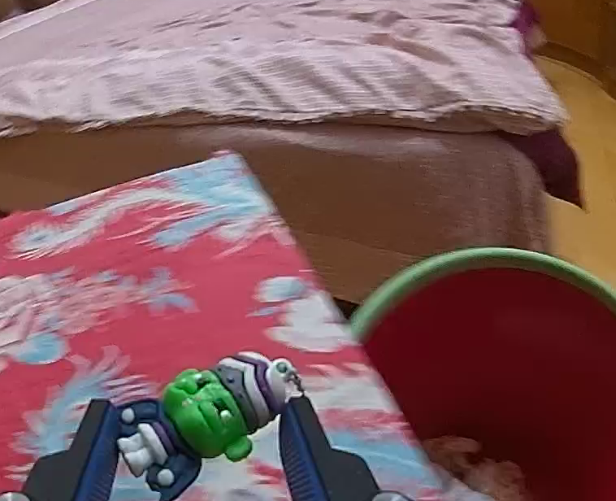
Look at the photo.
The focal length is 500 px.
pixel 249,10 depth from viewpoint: 137.4 cm
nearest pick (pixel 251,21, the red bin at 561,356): the red bin at 561,356
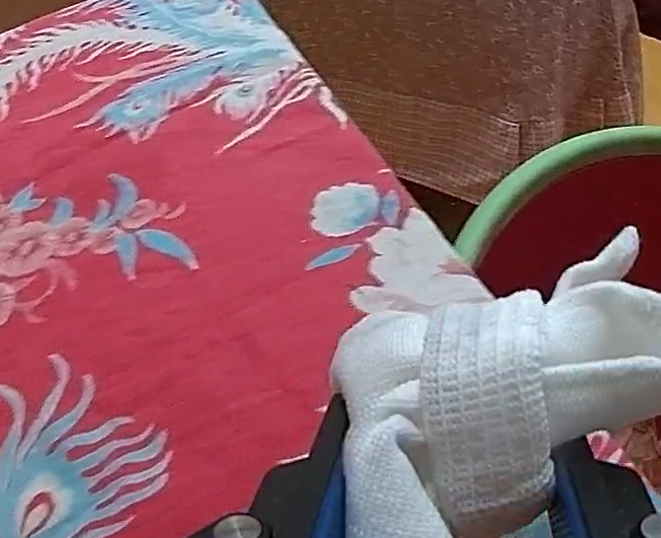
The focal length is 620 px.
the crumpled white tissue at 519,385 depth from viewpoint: 9.3 cm
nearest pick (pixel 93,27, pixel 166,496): pixel 166,496
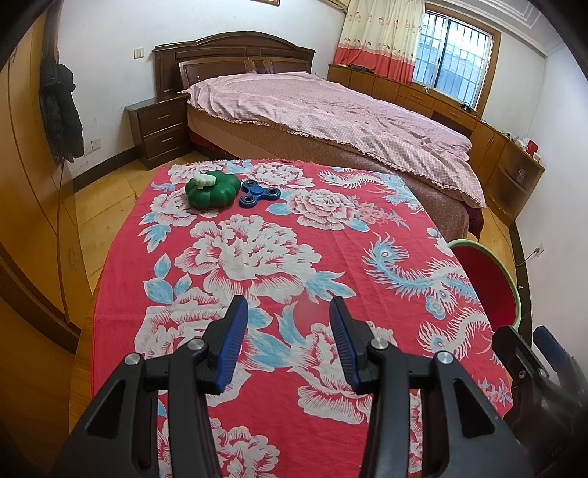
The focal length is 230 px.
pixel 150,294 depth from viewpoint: 22.6 cm
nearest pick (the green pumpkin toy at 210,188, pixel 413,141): the green pumpkin toy at 210,188
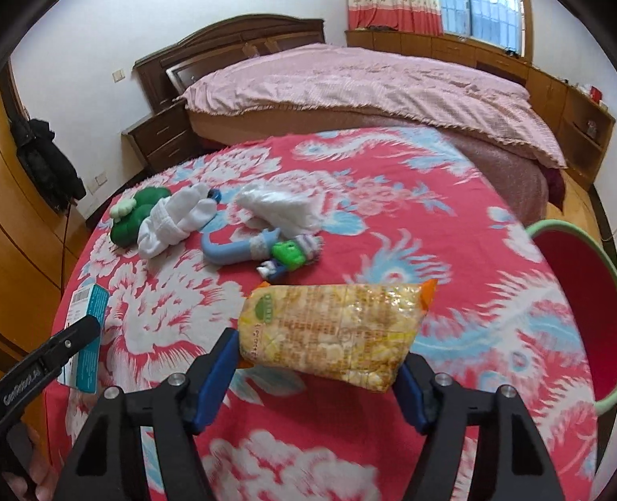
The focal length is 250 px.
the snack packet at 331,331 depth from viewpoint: 9.5 cm
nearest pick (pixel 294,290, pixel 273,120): pixel 294,290
